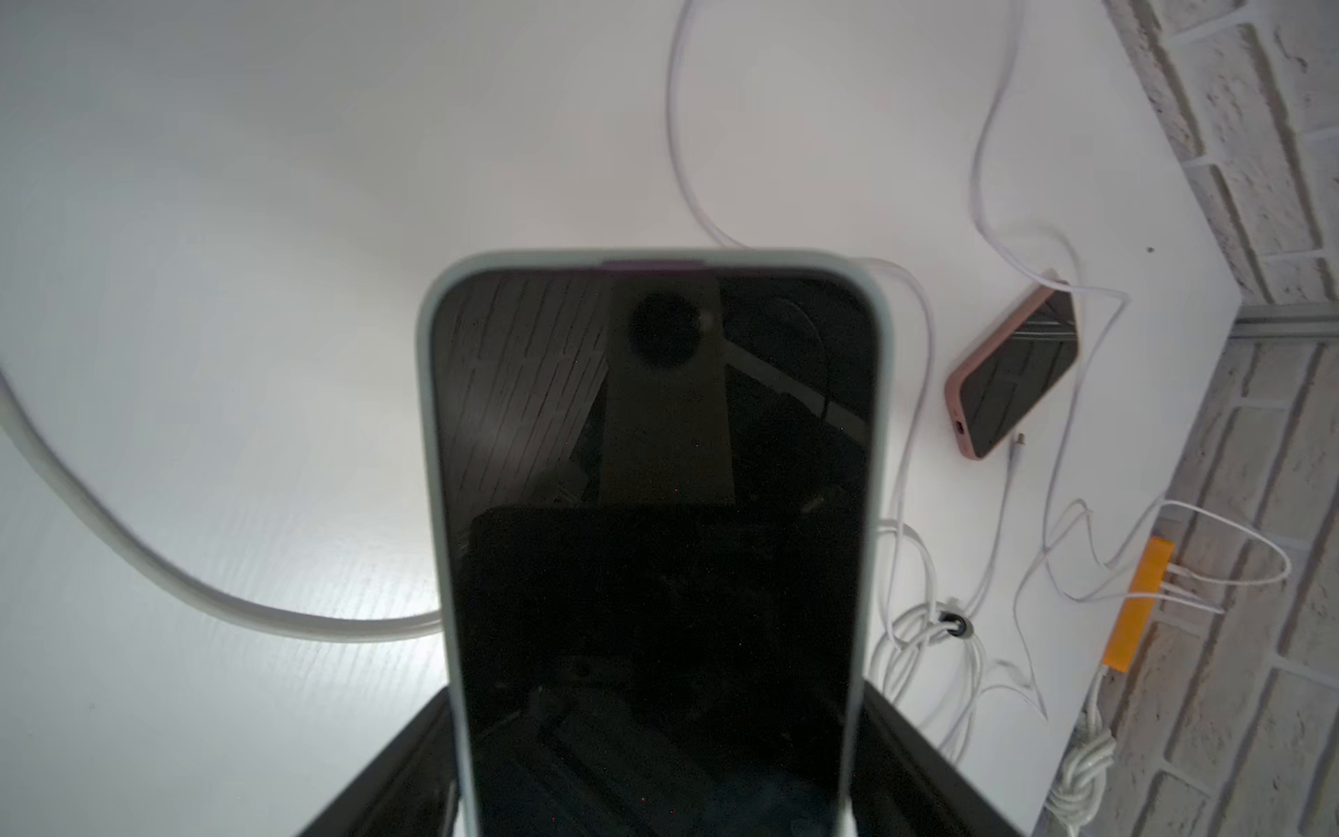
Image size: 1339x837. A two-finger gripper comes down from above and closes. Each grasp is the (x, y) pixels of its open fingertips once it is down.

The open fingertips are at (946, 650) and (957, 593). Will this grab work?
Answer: Yes

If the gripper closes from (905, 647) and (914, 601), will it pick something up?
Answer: No

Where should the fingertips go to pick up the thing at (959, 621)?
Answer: [[940, 644], [951, 600]]

